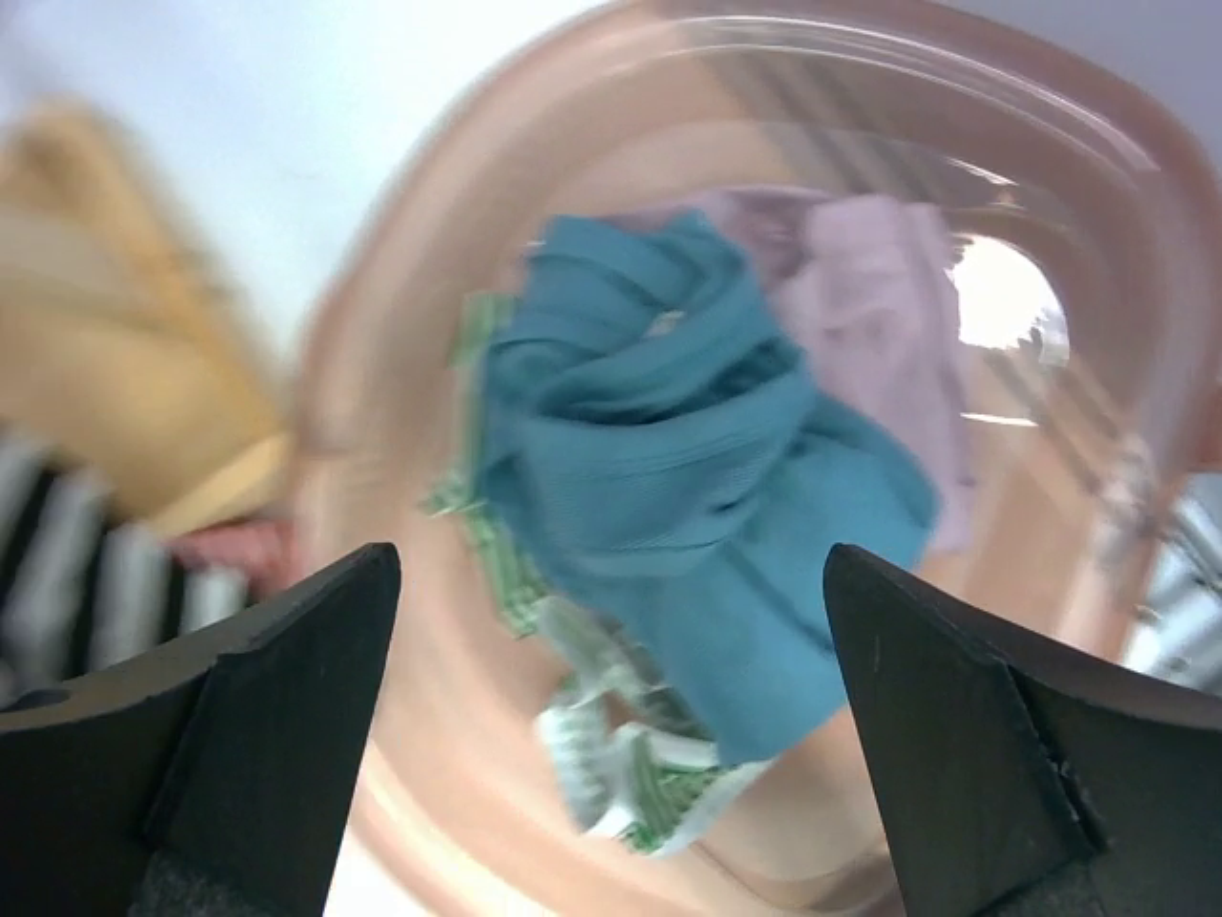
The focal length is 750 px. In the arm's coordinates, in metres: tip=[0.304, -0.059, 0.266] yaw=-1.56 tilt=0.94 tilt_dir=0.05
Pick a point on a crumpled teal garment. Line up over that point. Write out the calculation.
Crumpled teal garment: pixel (669, 478)
Spot straight below the gripper: (634, 542)
Offset right in the image ≈ 0.013 m
Offset up in the image ≈ 0.024 m
Image right, in the arm's axes = (cos(yaw), sin(yaw)) = (cos(-1.56), sin(-1.56)) = (0.011, -1.000)
Image up, in the arm's axes = (-sin(yaw), cos(yaw)) = (1.000, 0.011)
Move = offset right × image right + offset up × image up = 0.013 × (0.011, -1.000) + 0.024 × (1.000, 0.011) = (0.024, -0.013) m
New position = tip + move = (0.304, -0.059) + (0.024, -0.013) = (0.328, -0.072) m
Distance to move = √(0.024² + (-0.013)²) = 0.027 m
Lined up to begin with (within 0.02 m)? 0.027 ≥ 0.02, so no
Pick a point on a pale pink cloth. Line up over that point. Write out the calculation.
Pale pink cloth: pixel (869, 306)
Spot straight below the gripper: (634, 542)
Offset right in the image ≈ 0.106 m
Offset up in the image ≈ 0.105 m
Image right, in the arm's axes = (cos(yaw), sin(yaw)) = (cos(-1.56), sin(-1.56)) = (0.011, -1.000)
Image up, in the arm's axes = (-sin(yaw), cos(yaw)) = (1.000, 0.011)
Move = offset right × image right + offset up × image up = 0.106 × (0.011, -1.000) + 0.105 × (1.000, 0.011) = (0.106, -0.105) m
New position = tip + move = (0.304, -0.059) + (0.106, -0.105) = (0.410, -0.164) m
Distance to move = √(0.106² + (-0.105)²) = 0.149 m
Lined up to begin with (within 0.02 m)? 0.149 ≥ 0.02, so no
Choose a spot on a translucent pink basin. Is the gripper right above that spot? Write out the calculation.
Translucent pink basin: pixel (917, 77)
Spot straight below the gripper: (634, 542)
Offset right in the image ≈ 0.124 m
Offset up in the image ≈ 0.201 m
Image right, in the arm's axes = (cos(yaw), sin(yaw)) = (cos(-1.56), sin(-1.56)) = (0.011, -1.000)
Image up, in the arm's axes = (-sin(yaw), cos(yaw)) = (1.000, 0.011)
Move = offset right × image right + offset up × image up = 0.124 × (0.011, -1.000) + 0.201 × (1.000, 0.011) = (0.202, -0.122) m
New position = tip + move = (0.304, -0.059) + (0.202, -0.122) = (0.506, -0.181) m
Distance to move = √(0.202² + (-0.122)²) = 0.236 m
Lined up (within 0.02 m)? 0.236 ≥ 0.02, so no
